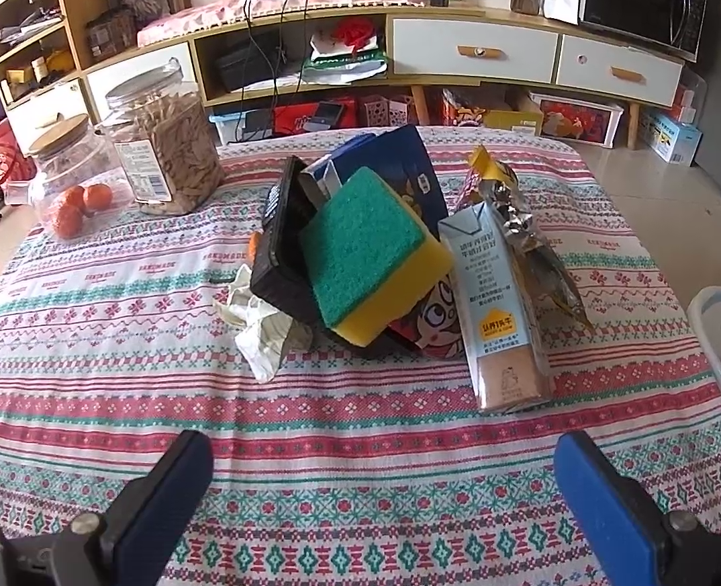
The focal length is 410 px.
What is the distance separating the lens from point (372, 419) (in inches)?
9.46

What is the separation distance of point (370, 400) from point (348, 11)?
104.1 cm

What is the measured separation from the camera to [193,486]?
3.66 inches

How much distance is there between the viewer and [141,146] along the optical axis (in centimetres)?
34.6

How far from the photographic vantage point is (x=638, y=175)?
1048mm

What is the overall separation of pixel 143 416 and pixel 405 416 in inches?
6.89

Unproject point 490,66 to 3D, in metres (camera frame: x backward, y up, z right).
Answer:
(-0.994, 0.643, 0.353)

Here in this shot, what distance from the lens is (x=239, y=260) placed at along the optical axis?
1.129 ft

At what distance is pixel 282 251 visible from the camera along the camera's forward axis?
205mm

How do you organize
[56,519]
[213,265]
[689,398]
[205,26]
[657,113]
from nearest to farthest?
[56,519], [689,398], [213,265], [205,26], [657,113]

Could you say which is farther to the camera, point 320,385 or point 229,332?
point 229,332

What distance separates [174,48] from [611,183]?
1.294 metres

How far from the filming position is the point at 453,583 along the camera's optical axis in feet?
0.543

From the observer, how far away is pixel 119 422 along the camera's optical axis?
0.240 m

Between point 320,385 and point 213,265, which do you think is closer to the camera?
point 320,385

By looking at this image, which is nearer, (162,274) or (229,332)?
(229,332)

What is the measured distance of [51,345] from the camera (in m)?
0.295

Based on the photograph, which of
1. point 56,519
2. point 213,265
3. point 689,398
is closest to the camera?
point 56,519

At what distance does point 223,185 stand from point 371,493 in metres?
0.360

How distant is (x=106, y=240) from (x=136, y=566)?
1.375ft

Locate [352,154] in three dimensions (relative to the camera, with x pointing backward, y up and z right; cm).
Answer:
(-24.3, 8.4, -0.5)

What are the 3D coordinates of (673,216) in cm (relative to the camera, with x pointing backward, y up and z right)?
(-90.4, 23.4, 87.5)

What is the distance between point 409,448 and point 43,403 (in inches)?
11.31
